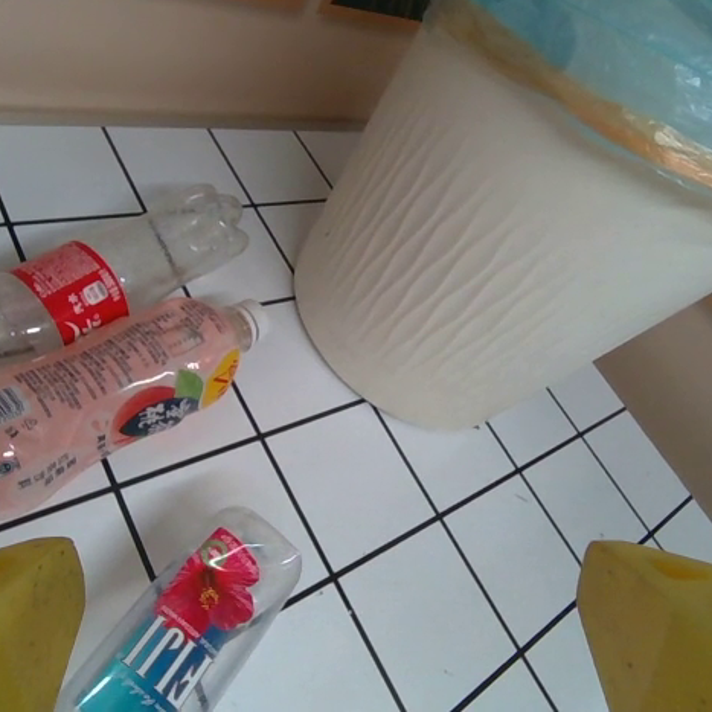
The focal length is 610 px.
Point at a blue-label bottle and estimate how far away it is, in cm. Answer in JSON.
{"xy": [180, 642], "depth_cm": 25.9}
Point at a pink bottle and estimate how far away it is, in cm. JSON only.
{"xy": [66, 407], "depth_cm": 29.2}
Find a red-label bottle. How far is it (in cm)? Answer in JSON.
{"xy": [66, 293], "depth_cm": 33.0}
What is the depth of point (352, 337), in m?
0.429
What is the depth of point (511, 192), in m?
0.301
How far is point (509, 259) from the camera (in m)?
0.320
